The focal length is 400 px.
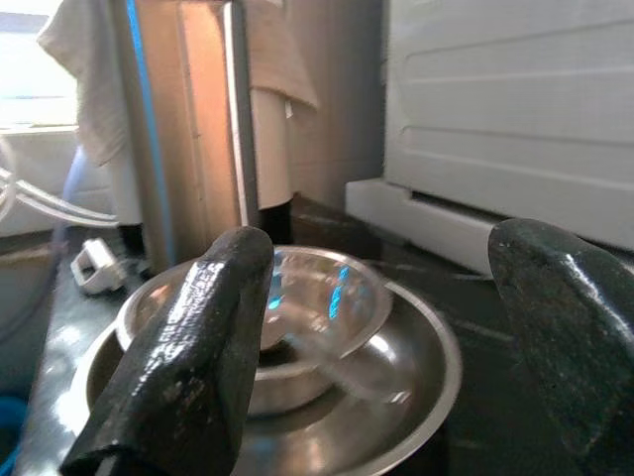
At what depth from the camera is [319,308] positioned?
0.249 metres

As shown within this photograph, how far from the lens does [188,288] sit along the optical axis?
0.066 metres

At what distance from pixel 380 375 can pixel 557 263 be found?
0.509 ft

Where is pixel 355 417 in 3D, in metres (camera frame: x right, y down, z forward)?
(0.019, 0.094, 0.195)

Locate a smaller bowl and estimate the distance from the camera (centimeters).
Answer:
(298, 317), 24.7 centimeters

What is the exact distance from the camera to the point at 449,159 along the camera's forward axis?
0.431 meters

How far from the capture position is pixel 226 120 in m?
0.329

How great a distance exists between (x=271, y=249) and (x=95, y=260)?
0.322 metres

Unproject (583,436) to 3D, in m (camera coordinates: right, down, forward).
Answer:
(0.045, 0.035, 0.066)

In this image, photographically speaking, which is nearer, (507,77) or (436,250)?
(507,77)

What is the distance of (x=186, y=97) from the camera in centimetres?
31.5

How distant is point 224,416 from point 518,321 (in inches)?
2.53

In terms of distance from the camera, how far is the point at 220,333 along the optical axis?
6.0 centimetres

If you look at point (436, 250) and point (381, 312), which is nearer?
point (381, 312)

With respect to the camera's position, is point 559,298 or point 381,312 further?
point 381,312

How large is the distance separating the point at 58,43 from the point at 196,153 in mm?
185

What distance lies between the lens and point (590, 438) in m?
0.064

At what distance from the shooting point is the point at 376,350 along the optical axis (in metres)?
0.219
